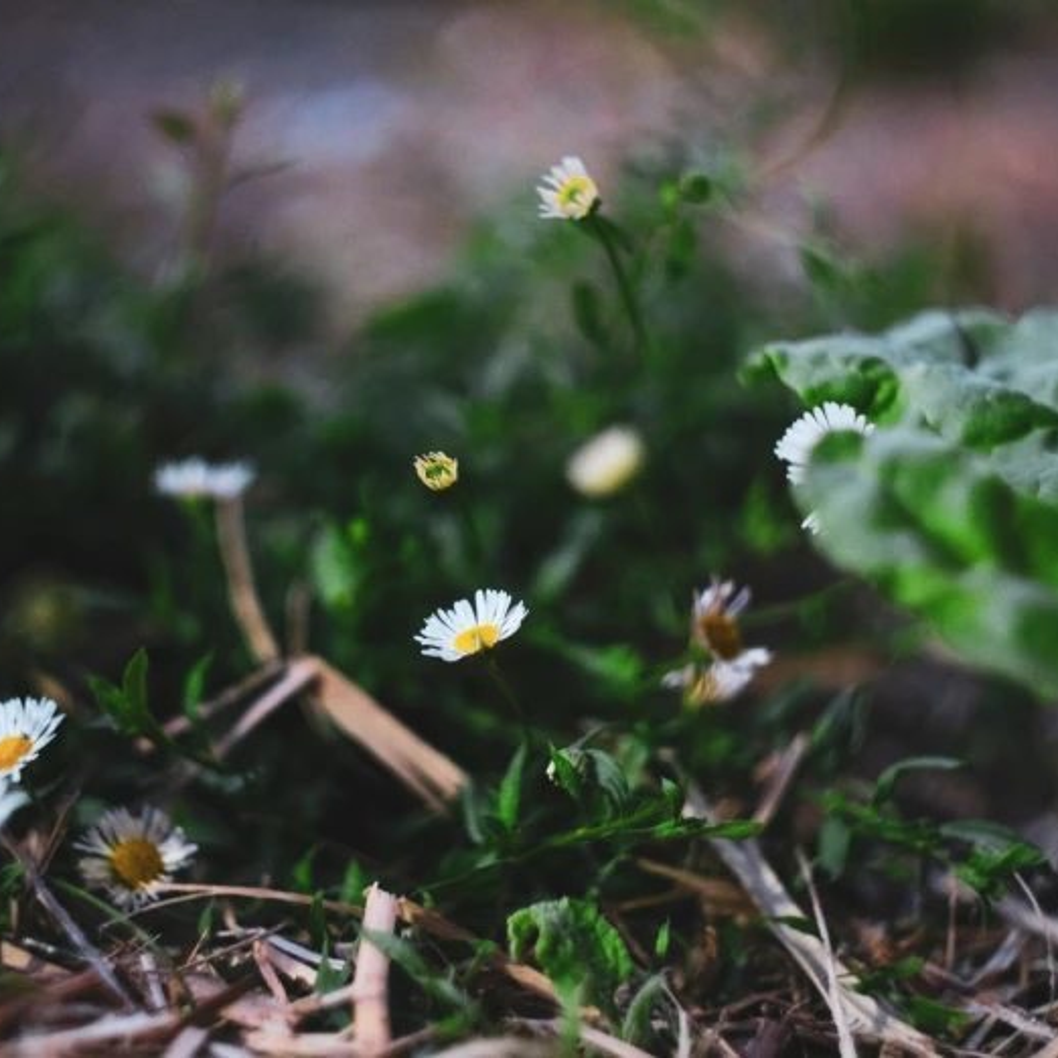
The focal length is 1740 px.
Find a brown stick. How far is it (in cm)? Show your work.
Pixel: (67, 921)
Edge pixels: (1, 834), (132, 1010)
Apparent size = sqrt((132 - 1)^2 + (1010 - 834)^2) = 219 px
Actual size ≈ 3.8 cm
Depth = focal length * actual size / apparent size = 1740 * 3.8 / 219 = 30.2 cm
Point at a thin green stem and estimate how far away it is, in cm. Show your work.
Pixel: (621, 282)
Edge pixels: (592, 217), (645, 355)
Apparent size = sqrt((645 - 592)^2 + (355 - 217)^2) = 148 px
Actual size ≈ 3.0 cm
Depth = focal length * actual size / apparent size = 1740 * 3.0 / 148 = 35.3 cm
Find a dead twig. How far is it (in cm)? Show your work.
Pixel: (805, 943)
Edge pixels: (688, 787), (925, 1056)
Apparent size = sqrt((925 - 688)^2 + (1056 - 787)^2) = 359 px
Actual size ≈ 6.6 cm
Depth = focal length * actual size / apparent size = 1740 * 6.6 / 359 = 32.0 cm
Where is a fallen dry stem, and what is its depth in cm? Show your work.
Pixel: (373, 975)
Edge pixels: (369, 1054), (380, 888)
Apparent size = sqrt((380 - 369)^2 + (1054 - 888)^2) = 166 px
Actual size ≈ 2.8 cm
Depth = focal length * actual size / apparent size = 1740 * 2.8 / 166 = 29.3 cm
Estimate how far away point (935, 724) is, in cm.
41.3
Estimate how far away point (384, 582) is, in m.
0.375
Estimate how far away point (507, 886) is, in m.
0.323
